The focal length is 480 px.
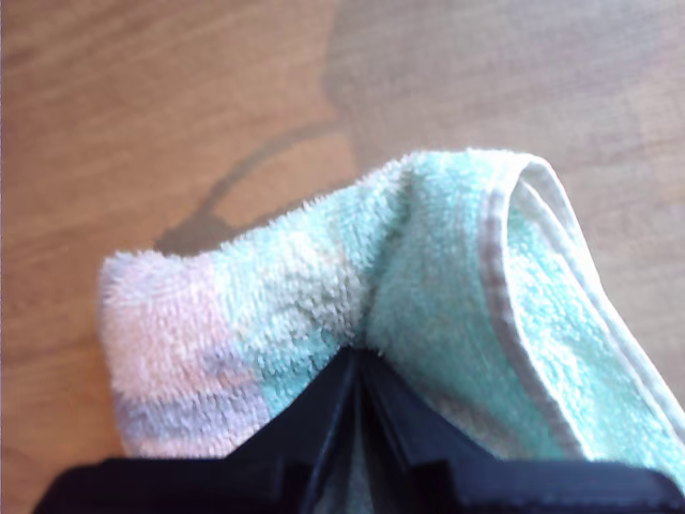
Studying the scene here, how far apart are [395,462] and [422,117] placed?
0.10m

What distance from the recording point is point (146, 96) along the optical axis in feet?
0.47

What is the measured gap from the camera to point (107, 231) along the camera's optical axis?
0.472ft

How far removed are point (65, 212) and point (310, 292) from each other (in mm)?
82

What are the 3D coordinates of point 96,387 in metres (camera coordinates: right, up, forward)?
(-0.075, -0.038, 0.145)

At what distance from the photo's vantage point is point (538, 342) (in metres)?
0.11

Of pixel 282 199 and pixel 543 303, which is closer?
pixel 543 303

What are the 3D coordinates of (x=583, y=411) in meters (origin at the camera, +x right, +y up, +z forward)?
(0.055, -0.036, 0.115)

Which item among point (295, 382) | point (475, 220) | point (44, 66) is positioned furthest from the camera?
point (44, 66)

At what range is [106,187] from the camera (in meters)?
0.14

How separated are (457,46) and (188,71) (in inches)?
3.12

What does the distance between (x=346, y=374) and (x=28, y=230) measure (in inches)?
4.16

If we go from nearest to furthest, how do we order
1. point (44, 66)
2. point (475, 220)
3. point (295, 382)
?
1. point (475, 220)
2. point (295, 382)
3. point (44, 66)

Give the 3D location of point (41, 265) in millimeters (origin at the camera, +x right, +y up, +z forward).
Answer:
(-91, -2, 144)

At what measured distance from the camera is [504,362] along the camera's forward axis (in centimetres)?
10.2

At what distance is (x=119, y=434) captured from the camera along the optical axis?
14.4 cm

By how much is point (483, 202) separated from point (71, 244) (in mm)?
118

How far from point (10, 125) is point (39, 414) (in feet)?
0.28

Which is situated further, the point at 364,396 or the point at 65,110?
the point at 65,110

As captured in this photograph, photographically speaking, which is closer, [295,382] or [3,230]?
[295,382]

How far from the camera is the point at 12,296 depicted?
0.472ft

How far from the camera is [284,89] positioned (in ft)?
0.47

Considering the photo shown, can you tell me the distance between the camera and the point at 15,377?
5.68 inches
